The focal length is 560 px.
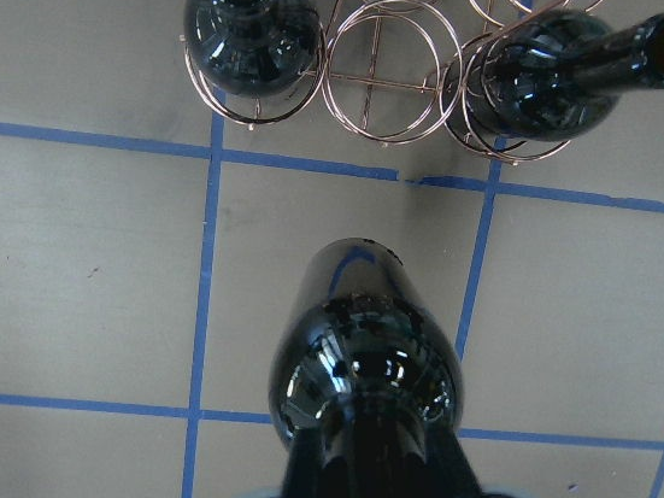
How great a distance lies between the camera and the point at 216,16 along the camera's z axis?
26.8cm

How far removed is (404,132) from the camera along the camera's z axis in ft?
1.500

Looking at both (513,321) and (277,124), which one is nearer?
(277,124)

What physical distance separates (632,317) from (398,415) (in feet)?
1.473

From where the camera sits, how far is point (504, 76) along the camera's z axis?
12.34 inches

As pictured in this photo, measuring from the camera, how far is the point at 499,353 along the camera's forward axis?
1.714 ft

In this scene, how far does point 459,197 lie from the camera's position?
0.483 m

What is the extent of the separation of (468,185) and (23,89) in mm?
370

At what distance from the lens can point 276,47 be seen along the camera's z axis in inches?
10.81

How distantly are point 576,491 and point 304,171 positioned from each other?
1.405 ft

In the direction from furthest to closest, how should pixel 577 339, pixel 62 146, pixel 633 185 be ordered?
pixel 577 339
pixel 633 185
pixel 62 146

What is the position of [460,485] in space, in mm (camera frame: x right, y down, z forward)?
(29, 53, 123)

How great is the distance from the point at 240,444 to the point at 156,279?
7.00 inches

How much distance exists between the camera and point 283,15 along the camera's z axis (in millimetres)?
266

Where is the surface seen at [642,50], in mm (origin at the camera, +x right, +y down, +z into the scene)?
(121, -77, 216)

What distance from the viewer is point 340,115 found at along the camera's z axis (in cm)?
43.3

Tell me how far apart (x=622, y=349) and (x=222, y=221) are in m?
0.394

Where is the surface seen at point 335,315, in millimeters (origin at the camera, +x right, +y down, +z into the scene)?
(1, 24, 199)

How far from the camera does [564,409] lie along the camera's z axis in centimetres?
54.2

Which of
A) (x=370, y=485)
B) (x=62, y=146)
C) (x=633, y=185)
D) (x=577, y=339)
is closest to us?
(x=370, y=485)

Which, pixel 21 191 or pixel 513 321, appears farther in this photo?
pixel 513 321

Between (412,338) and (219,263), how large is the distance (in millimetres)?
319

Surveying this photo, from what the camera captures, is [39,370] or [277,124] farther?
[39,370]
